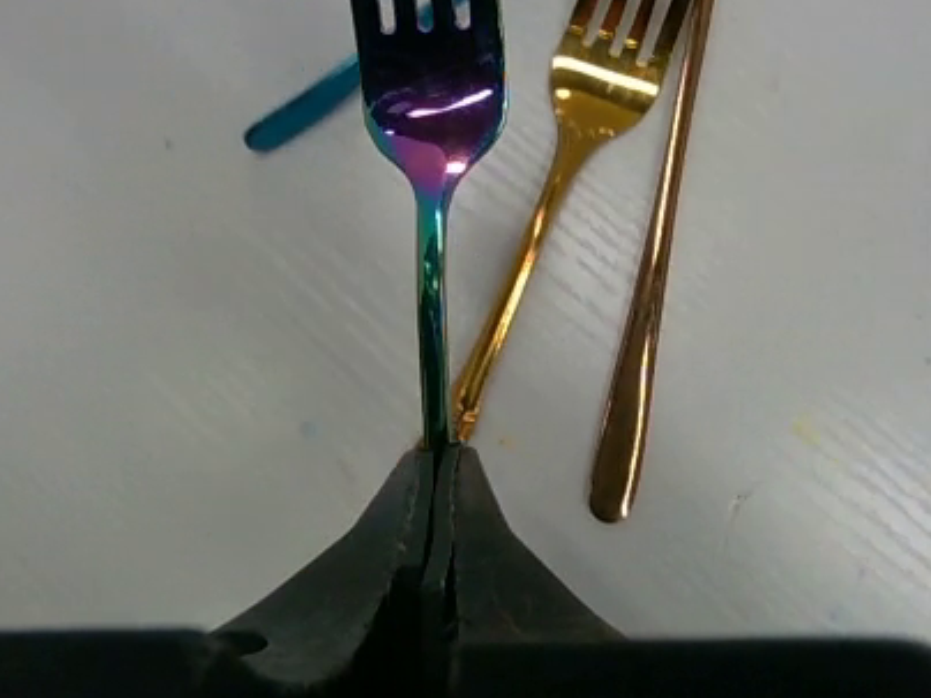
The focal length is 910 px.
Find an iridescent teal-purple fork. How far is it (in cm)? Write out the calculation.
Position in the image: (436, 70)
Edge pixels: (368, 125), (505, 107)
Span in pixels = √((505 − 368)² + (125 − 107)²) = 138 px
Actual span ≈ 2.1 cm
Distance = focal length × actual span / span in pixels = 910 × 2.1 / 138 = 13.8 cm
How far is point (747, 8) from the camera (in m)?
0.22
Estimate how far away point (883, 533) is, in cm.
20.6
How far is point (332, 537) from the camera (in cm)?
22.1
